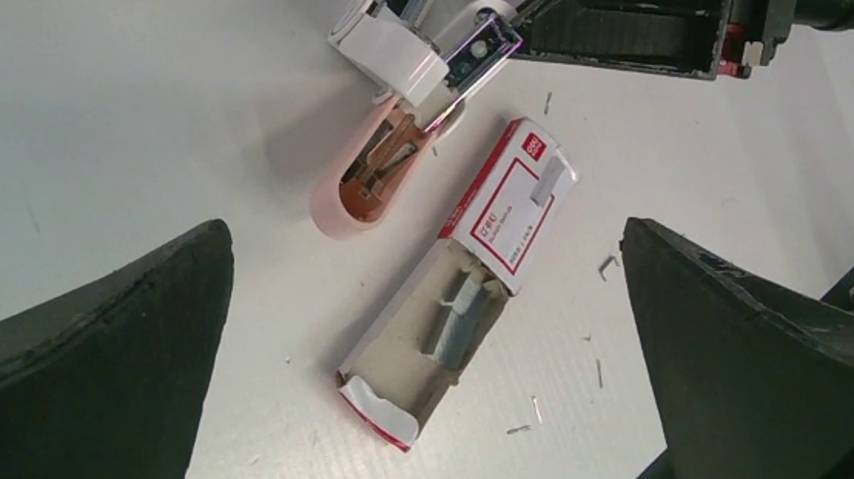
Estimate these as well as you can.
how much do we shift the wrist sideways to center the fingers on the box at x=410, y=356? left: 0.3 inches
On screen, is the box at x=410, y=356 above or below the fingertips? below
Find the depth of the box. 9.7 inches
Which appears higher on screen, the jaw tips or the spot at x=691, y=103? the spot at x=691, y=103
